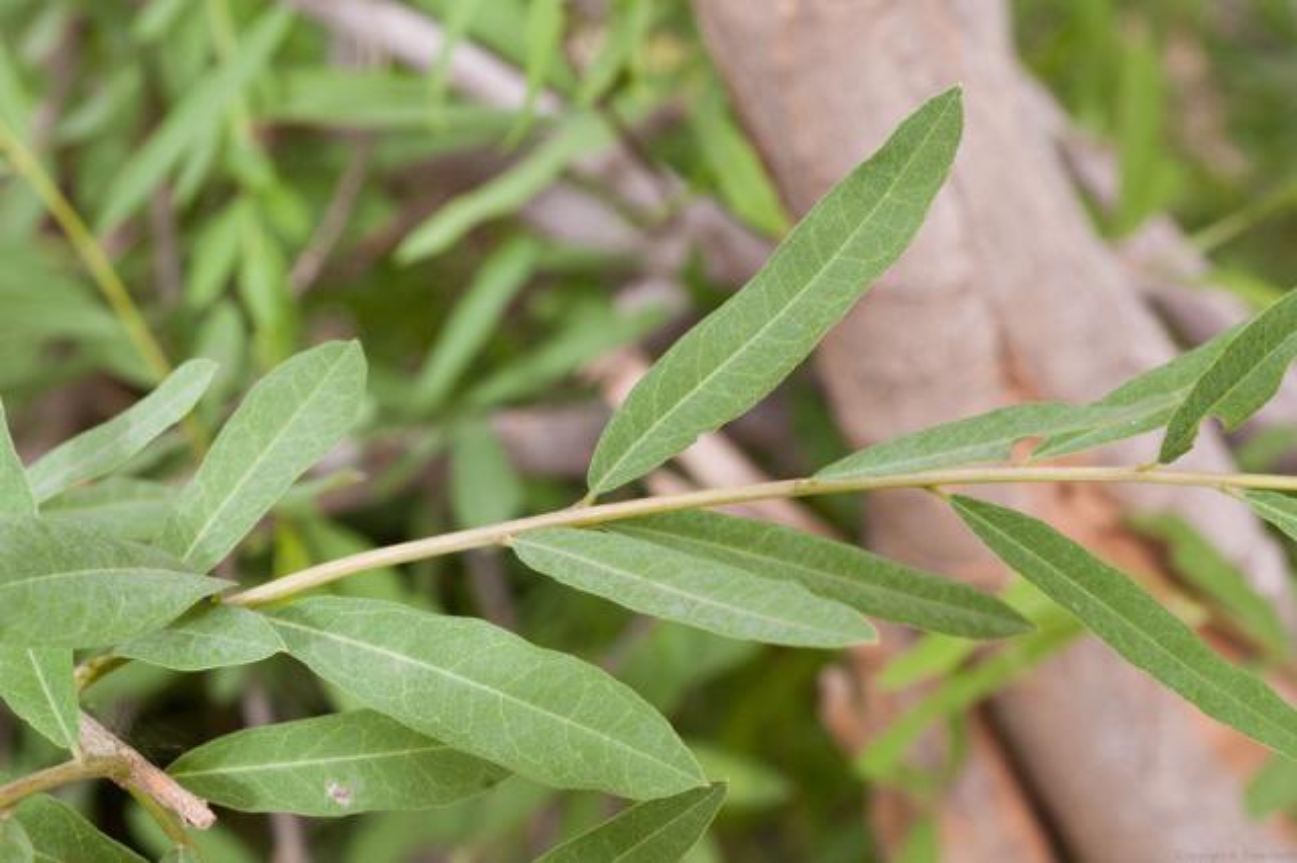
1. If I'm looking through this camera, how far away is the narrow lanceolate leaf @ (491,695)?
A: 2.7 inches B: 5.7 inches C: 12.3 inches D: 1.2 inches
C
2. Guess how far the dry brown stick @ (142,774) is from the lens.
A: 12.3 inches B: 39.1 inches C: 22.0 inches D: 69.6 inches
A
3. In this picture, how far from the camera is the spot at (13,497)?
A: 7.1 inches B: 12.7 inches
B
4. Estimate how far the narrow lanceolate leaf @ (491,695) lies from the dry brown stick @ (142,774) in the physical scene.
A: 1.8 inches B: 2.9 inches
A
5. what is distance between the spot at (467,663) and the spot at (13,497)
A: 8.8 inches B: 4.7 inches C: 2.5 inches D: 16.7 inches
C
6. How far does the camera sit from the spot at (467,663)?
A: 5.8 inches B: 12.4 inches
B
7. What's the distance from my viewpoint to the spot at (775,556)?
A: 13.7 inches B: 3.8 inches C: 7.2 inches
A
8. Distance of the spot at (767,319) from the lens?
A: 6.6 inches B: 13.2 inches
B
